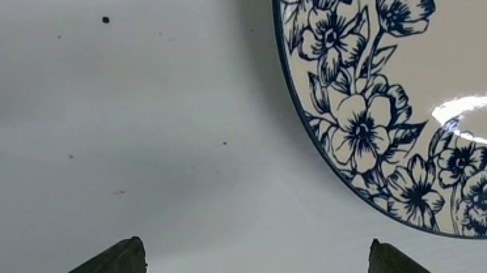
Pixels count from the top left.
Should you shift left or right to be lined up with the plate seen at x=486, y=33? Answer in JSON.
Answer: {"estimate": "right"}
What's the distance to the plate from the camera position in inches? Answer in JSON.
Answer: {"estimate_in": 7.7}
